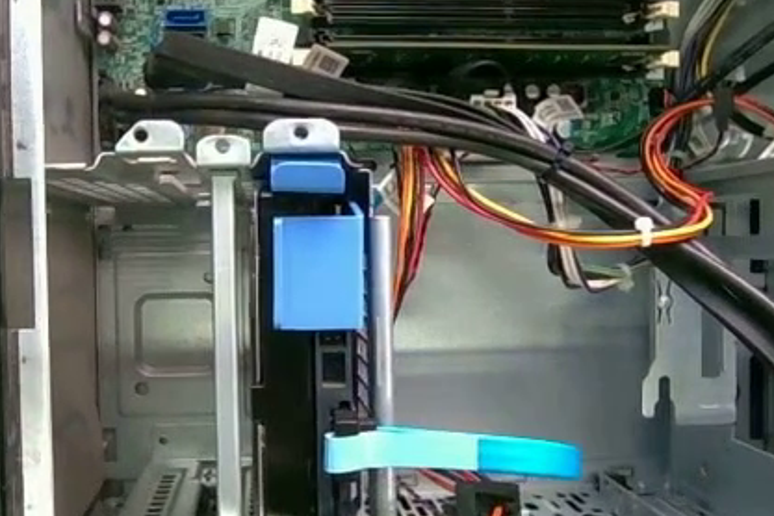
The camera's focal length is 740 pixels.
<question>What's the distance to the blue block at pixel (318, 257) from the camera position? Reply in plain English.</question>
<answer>From where the picture was taken, the blue block at pixel (318, 257) is about 0.168 m away.</answer>
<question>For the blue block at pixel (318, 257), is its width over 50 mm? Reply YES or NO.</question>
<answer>NO</answer>
